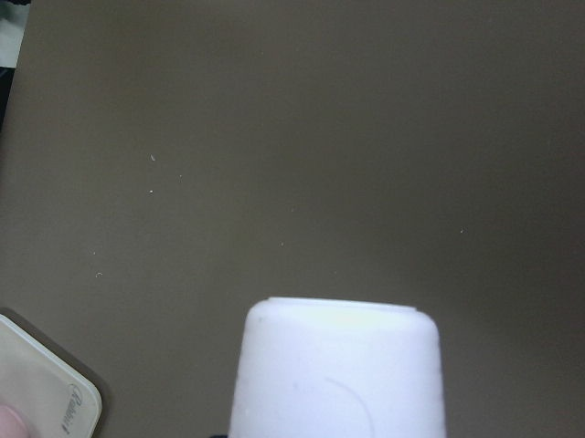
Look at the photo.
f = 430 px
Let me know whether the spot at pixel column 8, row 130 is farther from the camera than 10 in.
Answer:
yep
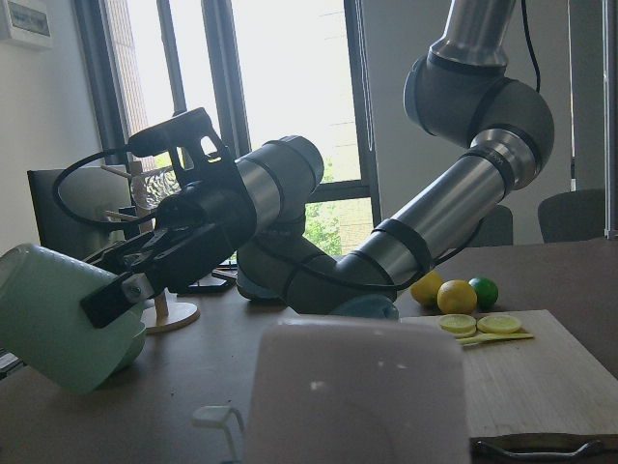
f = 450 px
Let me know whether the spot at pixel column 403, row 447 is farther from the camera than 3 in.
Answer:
yep
